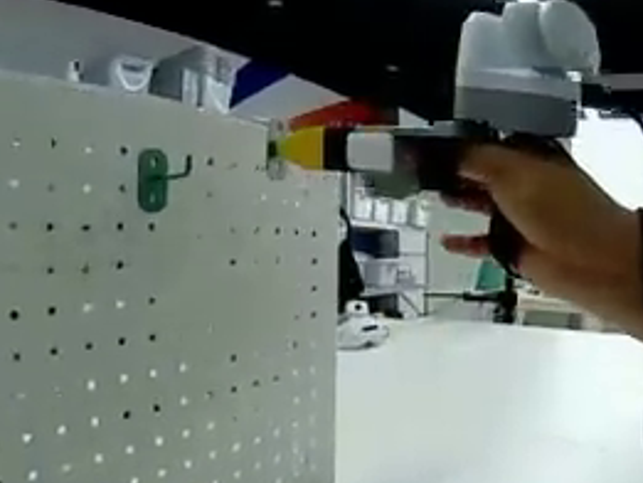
- depth at the spot at pixel <407, 178>: 0.280 metres
- sensor-to-spot at pixel <242, 474> distance: 0.415 metres
- dist the spot at pixel <57, 255> to the spot at pixel <407, 178>: 0.214 metres
- camera depth of the spot at pixel <639, 102>: 4.811 metres
- 3D dist the spot at pixel <639, 102> to the spot at pixel <40, 395>: 6.036 metres
- nearest pick (the spot at pixel <57, 255>, the spot at pixel <215, 452>): the spot at pixel <57, 255>
- the spot at pixel <40, 395> distance from lens: 0.279 metres
